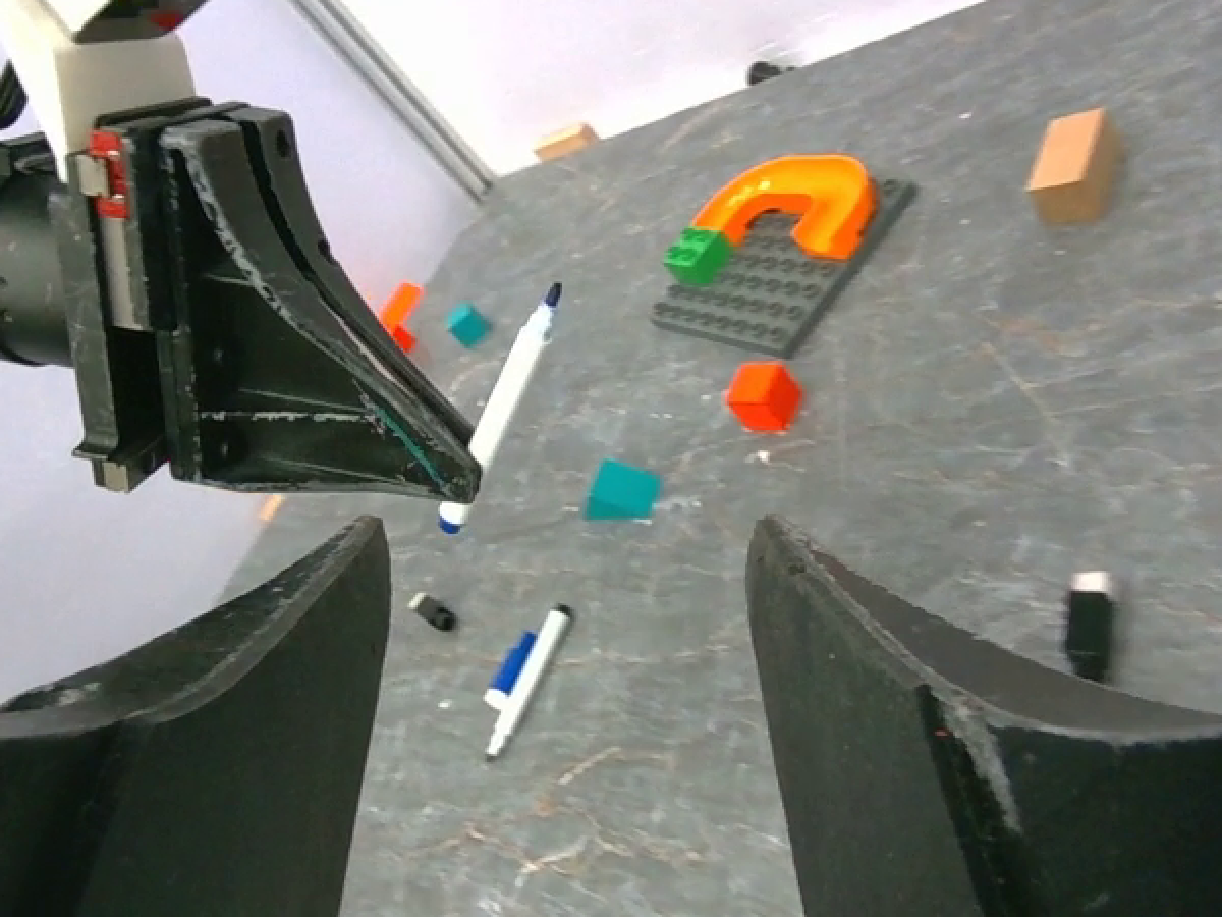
What are the camera-frame x, y, z coordinates of the dark baseplate, in cm? The axes are x right, y down, z forward.
Answer: (11.6, -8.4, 50.9)
